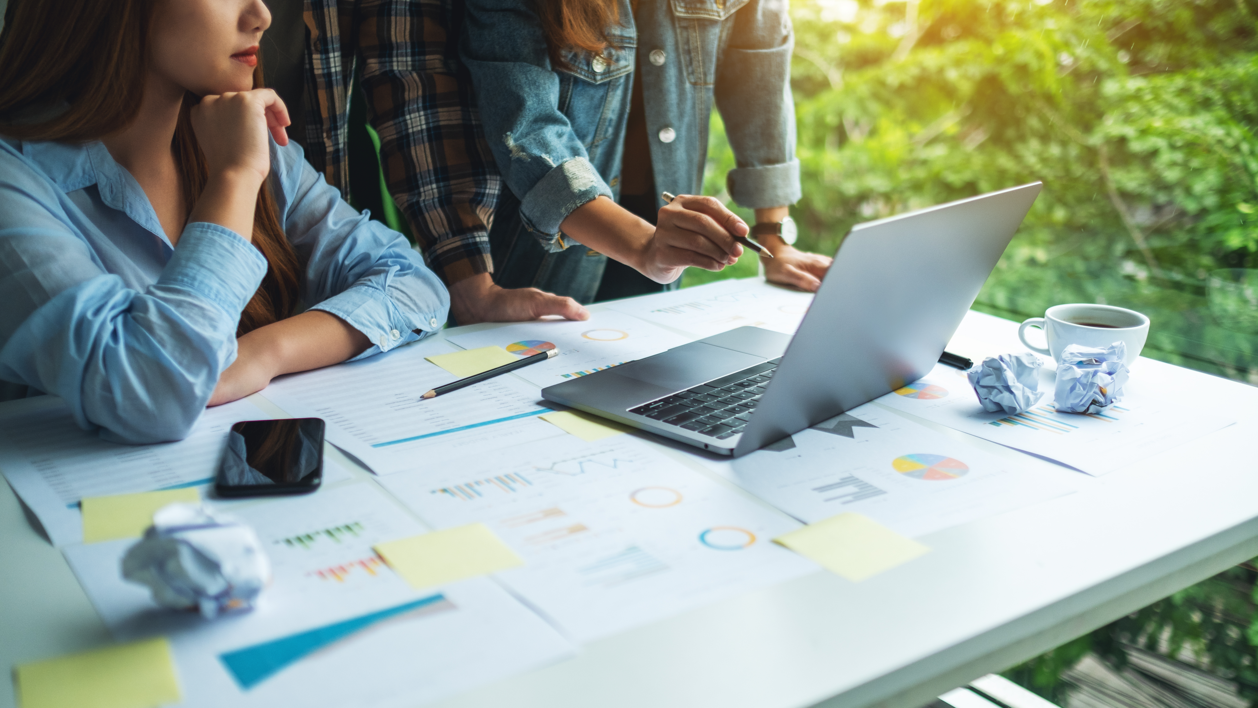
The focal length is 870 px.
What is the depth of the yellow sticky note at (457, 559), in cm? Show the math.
Endpoints: (374, 546), (521, 562)
Physical size ≈ 10.0 cm
Apparent size = √((521 − 374)² + (562 − 546)²) = 148 px
Distance from the camera = focal length × physical size / apparent size = 870 × 10.0 / 148 = 58.8 cm
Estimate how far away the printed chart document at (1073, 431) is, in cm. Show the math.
Endpoints: (884, 395), (1194, 438)
Physical size ≈ 30.4 cm
Apparent size = √((1194 − 884)² + (438 − 395)²) = 313 px
Distance from the camera = focal length × physical size / apparent size = 870 × 30.4 / 313 = 84.5 cm
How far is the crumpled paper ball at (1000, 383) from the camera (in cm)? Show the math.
Endpoints: (968, 379), (1038, 379)
Physical size ≈ 7.0 cm
Apparent size = 1038 − 968 = 70 px
Distance from the camera = focal length × physical size / apparent size = 870 × 7.0 / 70 = 87.0 cm
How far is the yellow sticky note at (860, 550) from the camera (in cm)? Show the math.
Endpoints: (774, 540), (929, 549)
Physical size ≈ 10.7 cm
Apparent size = √((929 − 774)² + (549 − 540)²) = 155 px
Distance from the camera = focal length × physical size / apparent size = 870 × 10.7 / 155 = 60.1 cm
